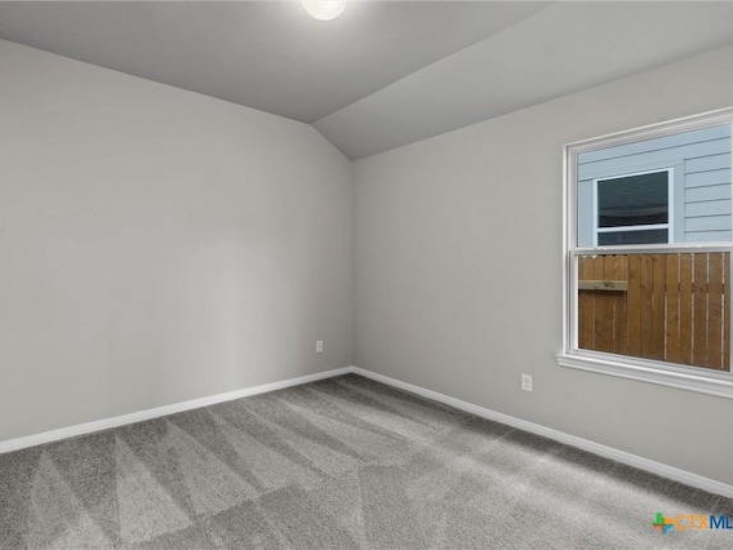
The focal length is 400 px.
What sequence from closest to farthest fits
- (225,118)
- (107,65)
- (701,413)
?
1. (701,413)
2. (107,65)
3. (225,118)

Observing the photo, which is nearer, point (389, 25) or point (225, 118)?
point (389, 25)

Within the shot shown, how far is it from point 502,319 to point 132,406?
2.94 m

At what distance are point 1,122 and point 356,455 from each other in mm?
3130

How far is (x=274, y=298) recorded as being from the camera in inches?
152

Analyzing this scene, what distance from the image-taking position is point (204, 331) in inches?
134

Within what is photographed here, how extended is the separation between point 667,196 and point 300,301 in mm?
3032

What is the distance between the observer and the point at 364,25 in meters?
2.40

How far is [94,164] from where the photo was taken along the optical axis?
282 centimetres

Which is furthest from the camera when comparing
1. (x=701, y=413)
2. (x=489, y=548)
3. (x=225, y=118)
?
(x=225, y=118)

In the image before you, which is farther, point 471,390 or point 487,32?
point 471,390

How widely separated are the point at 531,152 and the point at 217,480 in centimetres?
298

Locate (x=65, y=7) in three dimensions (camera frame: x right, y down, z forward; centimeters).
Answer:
(-168, -149, 217)

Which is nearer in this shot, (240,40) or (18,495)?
(18,495)

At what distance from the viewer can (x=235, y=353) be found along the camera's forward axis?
11.8 ft

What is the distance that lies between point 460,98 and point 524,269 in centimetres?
137

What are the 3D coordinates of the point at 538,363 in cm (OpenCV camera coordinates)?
(124, 64, 296)

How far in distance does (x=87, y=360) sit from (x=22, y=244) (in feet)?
2.95

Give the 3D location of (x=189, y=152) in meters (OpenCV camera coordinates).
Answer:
(-1.49, -1.02, 3.30)

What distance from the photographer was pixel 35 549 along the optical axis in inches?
65.8

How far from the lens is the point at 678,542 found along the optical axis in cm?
185

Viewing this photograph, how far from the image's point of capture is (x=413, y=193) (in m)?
3.81

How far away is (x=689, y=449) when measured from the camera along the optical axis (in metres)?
2.31
